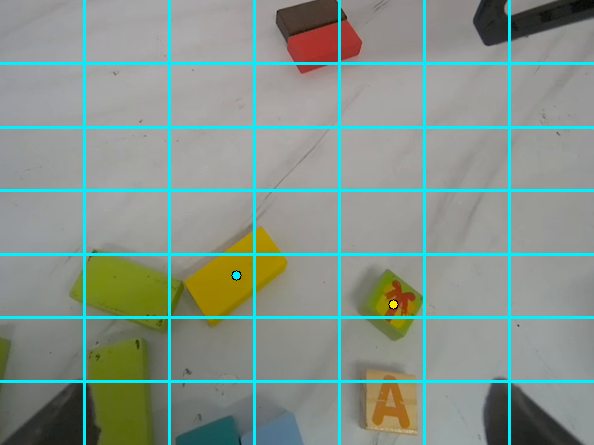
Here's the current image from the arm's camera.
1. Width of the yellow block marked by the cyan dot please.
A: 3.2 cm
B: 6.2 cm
A
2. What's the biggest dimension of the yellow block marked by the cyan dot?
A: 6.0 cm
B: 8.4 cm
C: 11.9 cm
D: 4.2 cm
A
